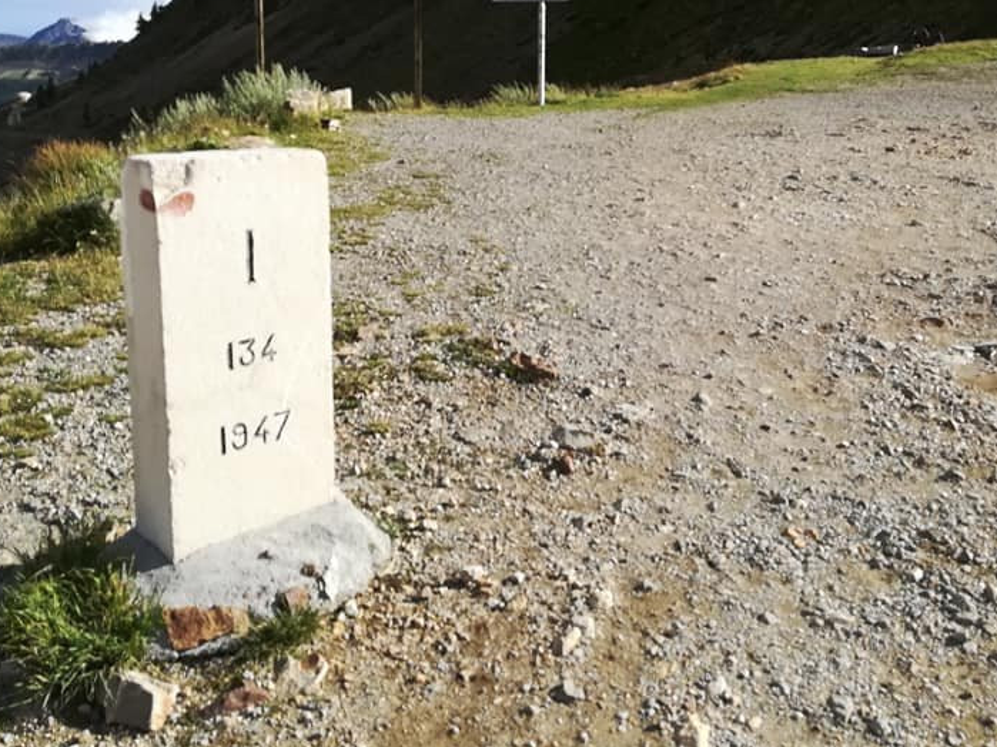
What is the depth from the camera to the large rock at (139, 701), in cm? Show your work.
Opposite edges: (102, 701), (176, 701)
Physical span parallel to the image plane ≈ 19.0 cm
Apparent span = 176 - 102 = 74 px
Focal length ≈ 1040 px
Distance from the camera = focal length × physical span / apparent span = 1040 × 19.0 / 74 = 267.0 cm
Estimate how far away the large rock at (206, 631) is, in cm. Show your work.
Opposite edges: (165, 632), (251, 620)
Physical span parallel to the image plane ≈ 24.3 cm
Apparent span = √((251 - 165)² + (632 - 620)²) = 87 px
Distance from the camera = focal length × physical span / apparent span = 1040 × 24.3 / 87 = 290.5 cm
